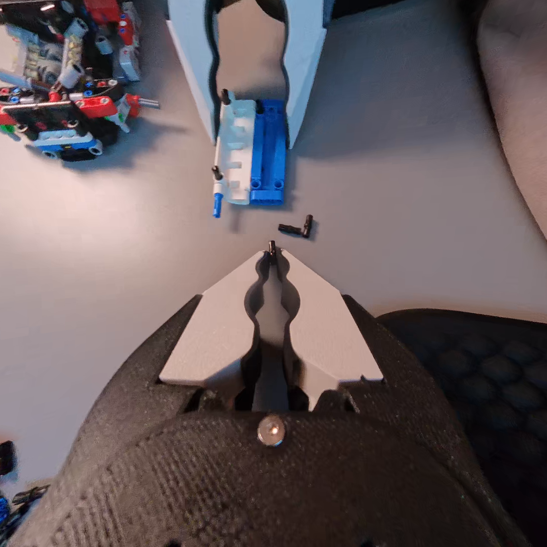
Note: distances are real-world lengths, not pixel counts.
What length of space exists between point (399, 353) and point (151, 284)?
145 millimetres

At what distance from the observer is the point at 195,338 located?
0.076 metres

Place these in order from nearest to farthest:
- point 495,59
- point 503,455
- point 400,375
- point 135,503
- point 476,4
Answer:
point 135,503
point 400,375
point 503,455
point 495,59
point 476,4

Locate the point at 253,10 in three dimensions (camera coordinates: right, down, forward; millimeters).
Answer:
(-19, -247, 216)

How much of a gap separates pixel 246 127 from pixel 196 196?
0.066 metres

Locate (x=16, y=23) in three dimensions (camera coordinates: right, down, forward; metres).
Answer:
(-0.170, -0.166, 0.152)

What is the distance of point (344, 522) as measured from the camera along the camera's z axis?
3.9cm

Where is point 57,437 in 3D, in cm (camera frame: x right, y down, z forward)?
(-12.1, 9.2, 12.9)

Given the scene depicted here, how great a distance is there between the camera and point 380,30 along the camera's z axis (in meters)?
0.210

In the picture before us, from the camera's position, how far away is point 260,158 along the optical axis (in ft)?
0.551

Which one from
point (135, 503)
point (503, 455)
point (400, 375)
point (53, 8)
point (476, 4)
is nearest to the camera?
point (135, 503)

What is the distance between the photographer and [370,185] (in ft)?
0.564

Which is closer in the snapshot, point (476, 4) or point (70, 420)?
point (70, 420)

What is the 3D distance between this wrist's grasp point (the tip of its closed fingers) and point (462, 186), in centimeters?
15.1

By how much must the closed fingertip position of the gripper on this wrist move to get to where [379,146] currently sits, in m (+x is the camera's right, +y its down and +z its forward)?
(0.084, -0.085, 0.028)

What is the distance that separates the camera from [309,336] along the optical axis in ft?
0.254

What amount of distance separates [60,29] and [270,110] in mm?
153

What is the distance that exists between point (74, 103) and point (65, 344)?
0.154m

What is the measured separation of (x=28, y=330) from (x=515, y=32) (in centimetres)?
38.3

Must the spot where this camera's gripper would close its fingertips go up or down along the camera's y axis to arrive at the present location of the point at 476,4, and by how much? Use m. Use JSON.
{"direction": "up", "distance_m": 0.222}

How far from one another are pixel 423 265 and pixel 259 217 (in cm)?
11.8

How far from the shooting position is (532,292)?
0.500 ft

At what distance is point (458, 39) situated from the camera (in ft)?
0.682

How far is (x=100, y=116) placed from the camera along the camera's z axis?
15.9 centimetres

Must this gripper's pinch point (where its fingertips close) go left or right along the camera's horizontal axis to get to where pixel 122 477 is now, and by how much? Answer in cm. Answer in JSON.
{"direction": "left", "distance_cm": 2.9}

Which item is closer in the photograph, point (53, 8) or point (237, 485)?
point (237, 485)
